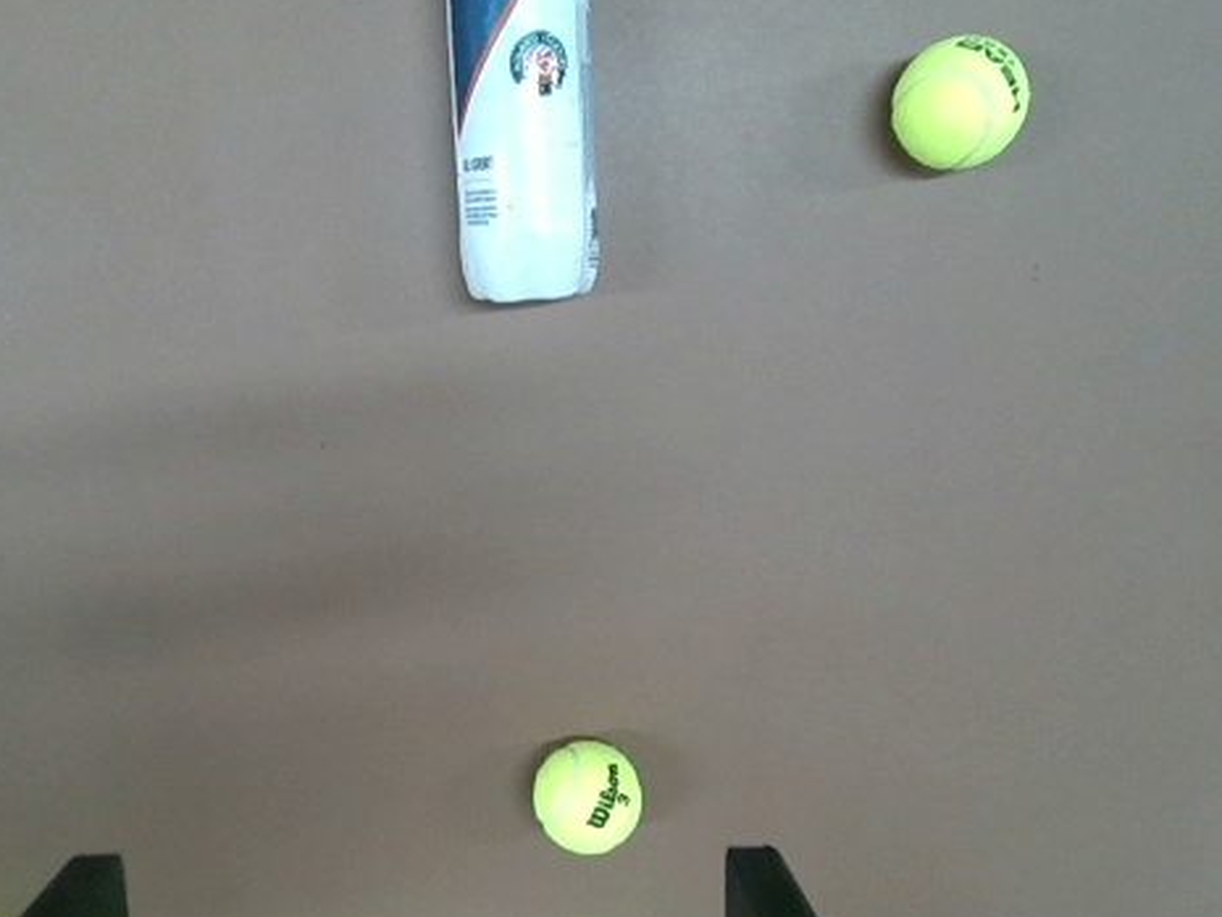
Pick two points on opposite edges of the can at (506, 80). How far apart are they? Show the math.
True size ≈ 6.9 cm
Endpoints: (453, 82), (590, 78)
Apparent size = √((590 − 453)² + (82 − 78)²) = 137 px
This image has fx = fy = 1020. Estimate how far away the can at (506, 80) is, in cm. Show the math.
Distance from the camera = focal length × true size / apparent size = 1020 × 6.9 / 137 = 51.4 cm
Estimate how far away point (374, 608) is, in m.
0.649
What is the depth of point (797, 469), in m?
0.624
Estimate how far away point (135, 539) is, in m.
0.638
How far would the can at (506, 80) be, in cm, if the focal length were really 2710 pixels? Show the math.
Distance from the camera = focal length × true size / apparent size = 2710 × 6.9 / 137 = 136.5 cm
